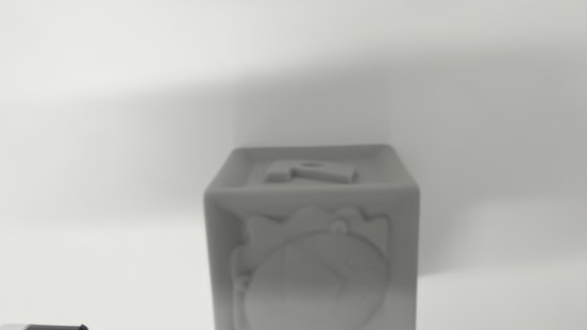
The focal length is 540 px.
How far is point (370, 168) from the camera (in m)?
0.176
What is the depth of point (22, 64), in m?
0.179
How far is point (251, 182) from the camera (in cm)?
15.2
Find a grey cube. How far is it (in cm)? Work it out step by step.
Position in the image: (314, 226)
Opposite edges: (210, 262), (416, 258)
Size in the image = √((416 - 210)² + (262 - 258)²) = 206 px
Actual size ≈ 5.4 cm
Distance from the camera = focal length · actual size / size in the image = 540 · 5.4 / 206 = 14.2 cm
